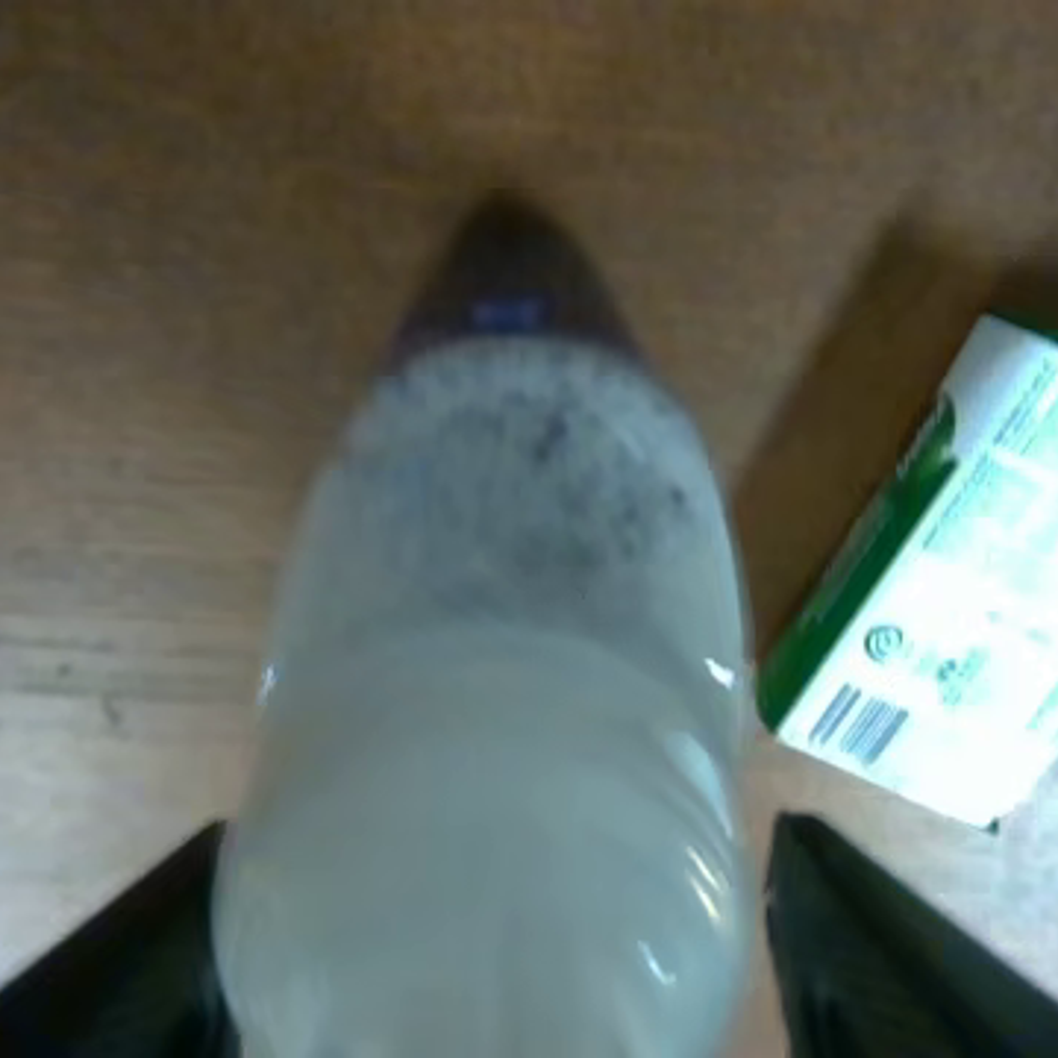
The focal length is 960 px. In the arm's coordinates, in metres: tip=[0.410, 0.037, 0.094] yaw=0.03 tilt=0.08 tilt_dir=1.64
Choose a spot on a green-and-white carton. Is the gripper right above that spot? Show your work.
Green-and-white carton: pixel (1053, 518)
Going straight down, the gripper lands at: (523, 511)
Offset right in the picture ≈ 0.091 m
Offset up in the picture ≈ 0.009 m
Picture right, in the arm's axes = (cos(yaw), sin(yaw)) = (cos(0.03), sin(0.03)) = (1.000, 0.030)
Picture up, in the arm's axes = (-sin(yaw), cos(yaw)) = (-0.030, 1.000)
Move = offset right × picture right + offset up × picture up = 0.091 × (1.000, 0.030) + 0.009 × (-0.030, 1.000) = (0.091, 0.012) m
Target = tip + move = (0.410, 0.037) + (0.091, 0.012) = (0.501, 0.049) m
Length of the move = √(0.091² + 0.012²) = 0.092 m
Lined up (within 0.02 m)? 0.092 ≥ 0.02, so no
